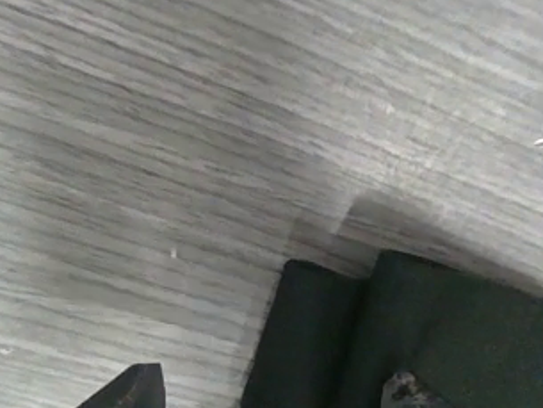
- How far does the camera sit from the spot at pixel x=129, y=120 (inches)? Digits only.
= 5.7
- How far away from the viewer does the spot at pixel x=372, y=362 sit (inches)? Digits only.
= 6.2
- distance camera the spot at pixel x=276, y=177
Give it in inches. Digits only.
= 6.0
